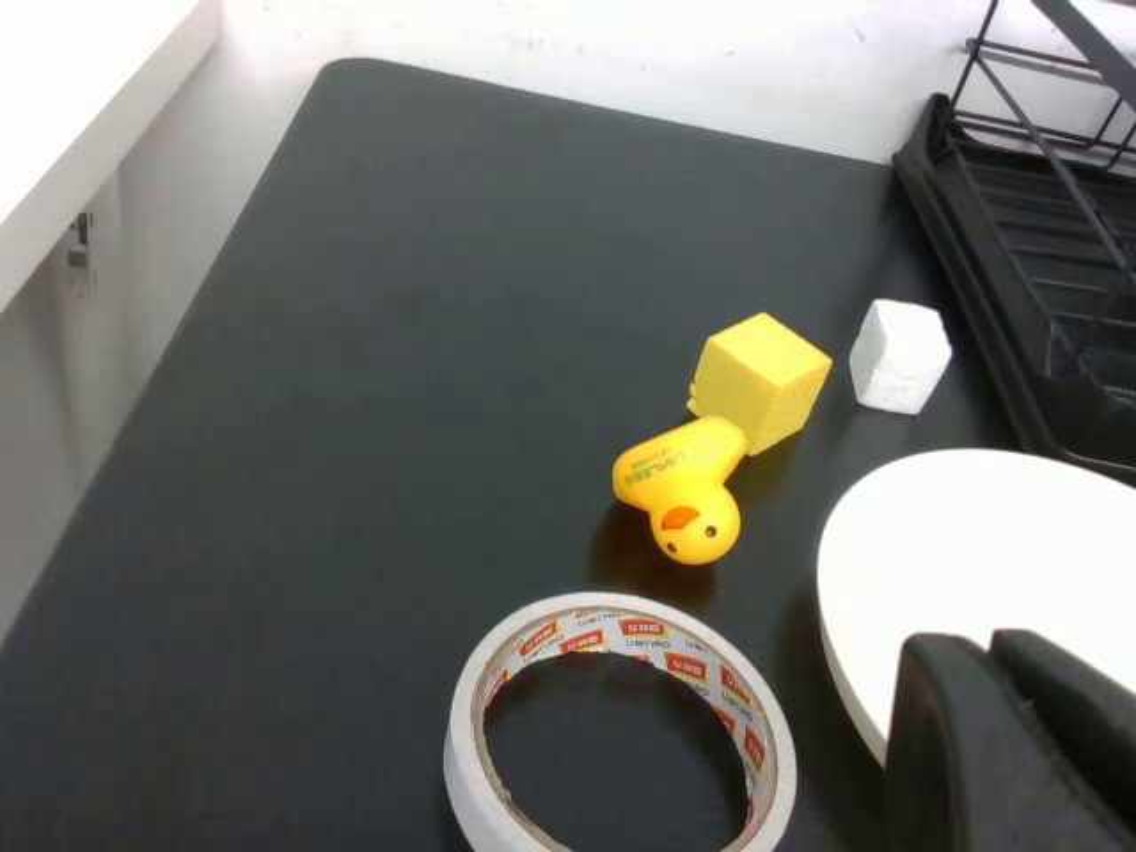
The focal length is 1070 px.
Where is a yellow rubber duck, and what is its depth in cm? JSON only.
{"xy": [671, 478], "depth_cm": 37.4}
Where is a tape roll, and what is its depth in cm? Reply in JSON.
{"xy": [629, 625], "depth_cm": 32.8}
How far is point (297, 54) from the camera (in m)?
0.65
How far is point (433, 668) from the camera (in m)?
0.32
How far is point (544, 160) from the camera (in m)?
0.58
